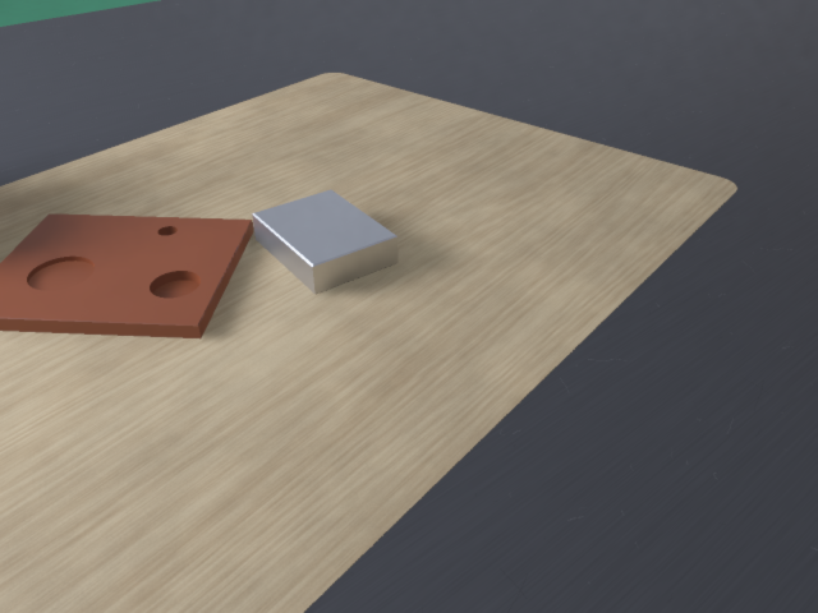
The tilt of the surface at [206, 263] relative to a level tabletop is 0°.
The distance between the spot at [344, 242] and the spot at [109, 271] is 13.1 centimetres.
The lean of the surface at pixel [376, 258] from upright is 0°.
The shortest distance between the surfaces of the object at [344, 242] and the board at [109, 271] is 0.4 centimetres.
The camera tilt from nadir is 55°.
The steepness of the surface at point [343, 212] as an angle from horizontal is 0°.
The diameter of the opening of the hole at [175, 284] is 2.7 centimetres.
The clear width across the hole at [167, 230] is 1.2 centimetres.
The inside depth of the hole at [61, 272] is 0.3 centimetres.
